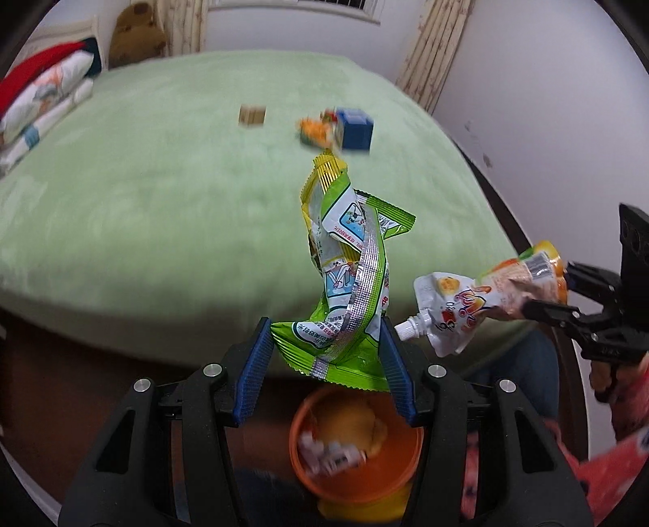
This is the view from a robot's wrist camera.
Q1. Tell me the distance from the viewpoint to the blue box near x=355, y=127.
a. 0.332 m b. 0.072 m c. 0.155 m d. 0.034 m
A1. a

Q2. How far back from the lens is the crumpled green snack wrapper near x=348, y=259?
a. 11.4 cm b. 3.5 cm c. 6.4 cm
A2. a

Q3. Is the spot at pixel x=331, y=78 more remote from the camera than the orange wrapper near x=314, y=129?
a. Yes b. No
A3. a

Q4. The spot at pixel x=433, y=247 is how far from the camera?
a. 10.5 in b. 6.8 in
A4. a

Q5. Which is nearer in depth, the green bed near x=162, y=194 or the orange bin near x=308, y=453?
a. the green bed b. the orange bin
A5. a

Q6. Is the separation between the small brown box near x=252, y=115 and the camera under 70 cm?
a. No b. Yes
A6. b

